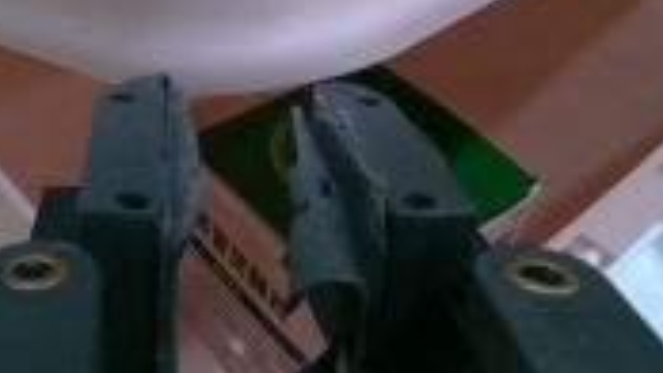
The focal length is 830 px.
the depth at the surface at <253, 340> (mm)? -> I'd say 269 millimeters.
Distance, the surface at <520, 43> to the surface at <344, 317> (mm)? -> My estimate is 254 millimeters.
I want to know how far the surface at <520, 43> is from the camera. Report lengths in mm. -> Depth: 322 millimeters.
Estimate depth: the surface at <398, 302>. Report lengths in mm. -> Depth: 81 millimeters.
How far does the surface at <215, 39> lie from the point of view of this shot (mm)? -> Estimated at 107 millimeters.
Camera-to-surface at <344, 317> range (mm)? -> Close to 86 millimeters.
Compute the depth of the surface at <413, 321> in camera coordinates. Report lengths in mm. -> The camera is 82 millimeters from the surface at <413, 321>.
